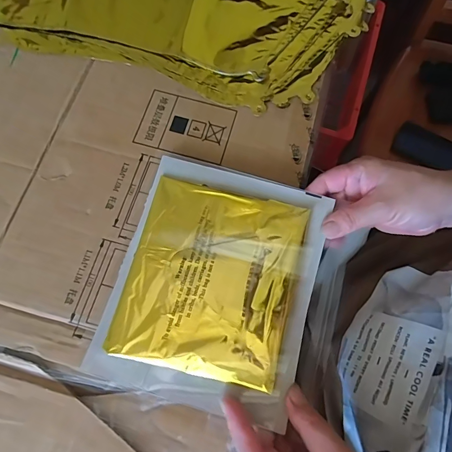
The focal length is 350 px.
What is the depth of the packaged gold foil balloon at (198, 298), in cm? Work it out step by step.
Edges: (245, 173), (178, 403)
Physical size ≈ 20.2 cm
Size in the image = √((245 - 178)² + (403 - 173)²) = 240 px
Depth = focal length · physical size / size in the image = 350 · 20.2 / 240 = 29.5 cm
